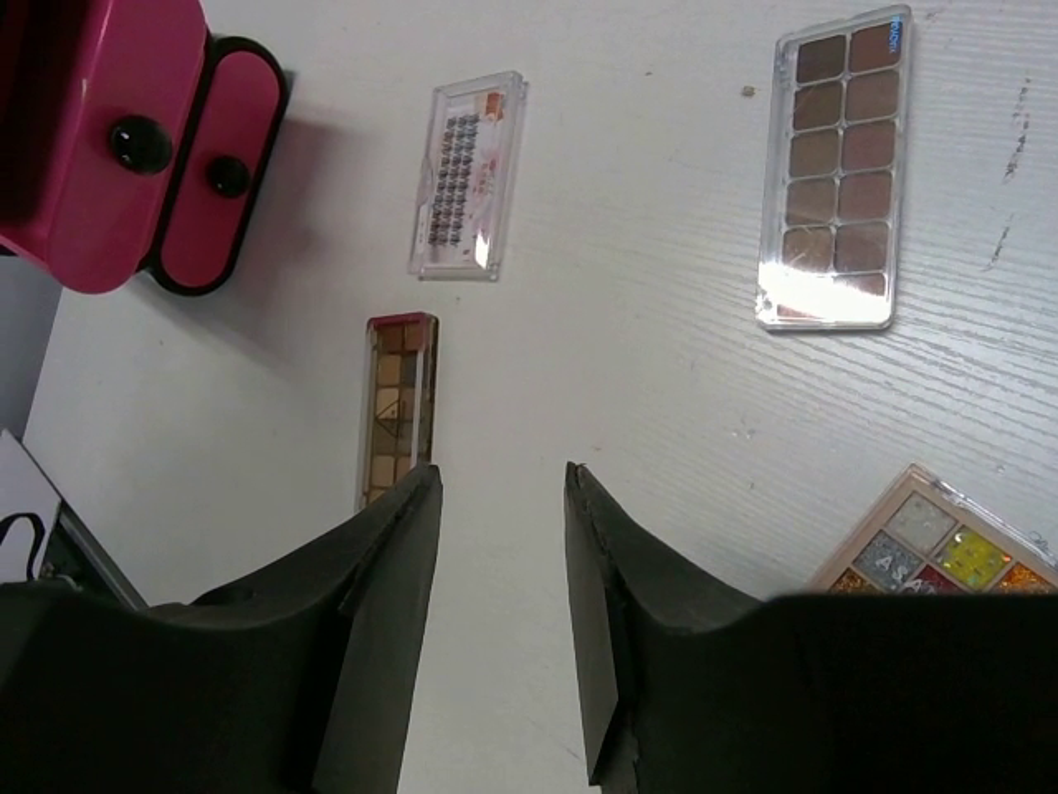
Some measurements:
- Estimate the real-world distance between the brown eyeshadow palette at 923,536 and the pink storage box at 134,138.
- Approximately 43.3 centimeters.
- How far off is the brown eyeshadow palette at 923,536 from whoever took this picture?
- Estimated at 24.1 centimeters.
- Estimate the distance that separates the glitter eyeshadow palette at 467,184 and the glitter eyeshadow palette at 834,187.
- About 20.8 centimeters, straight-line.
